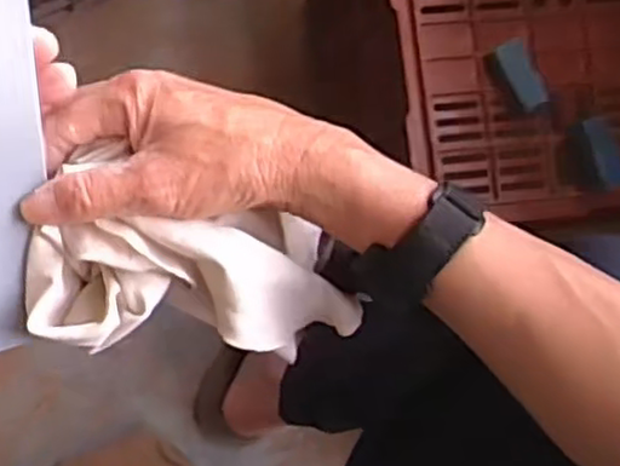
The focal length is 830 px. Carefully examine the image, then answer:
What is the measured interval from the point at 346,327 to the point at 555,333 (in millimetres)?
106

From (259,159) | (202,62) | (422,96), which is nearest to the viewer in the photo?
(259,159)

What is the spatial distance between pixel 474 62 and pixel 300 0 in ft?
0.942

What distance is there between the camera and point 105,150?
399mm

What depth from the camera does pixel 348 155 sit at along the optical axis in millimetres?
386

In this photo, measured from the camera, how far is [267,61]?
37.32 inches

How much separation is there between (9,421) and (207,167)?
1.859ft

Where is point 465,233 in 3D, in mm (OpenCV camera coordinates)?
(67, 0, 386)

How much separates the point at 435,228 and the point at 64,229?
0.175 m

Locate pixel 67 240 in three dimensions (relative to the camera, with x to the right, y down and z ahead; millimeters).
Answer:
(-119, 3, 395)

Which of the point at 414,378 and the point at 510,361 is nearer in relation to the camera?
the point at 510,361

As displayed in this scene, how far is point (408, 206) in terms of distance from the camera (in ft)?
1.275

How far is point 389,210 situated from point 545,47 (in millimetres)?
451

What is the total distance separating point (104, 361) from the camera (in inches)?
34.19

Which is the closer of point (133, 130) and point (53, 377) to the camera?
point (133, 130)

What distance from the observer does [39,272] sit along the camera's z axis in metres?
0.397

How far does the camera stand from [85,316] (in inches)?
16.70

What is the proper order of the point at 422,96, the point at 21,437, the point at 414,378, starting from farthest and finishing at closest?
the point at 21,437 → the point at 422,96 → the point at 414,378

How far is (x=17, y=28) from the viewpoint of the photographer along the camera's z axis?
35.4 cm

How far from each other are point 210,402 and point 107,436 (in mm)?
115

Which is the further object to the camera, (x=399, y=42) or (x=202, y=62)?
(x=202, y=62)

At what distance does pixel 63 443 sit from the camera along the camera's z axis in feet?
2.732

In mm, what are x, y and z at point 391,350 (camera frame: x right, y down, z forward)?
(53, 80, 575)
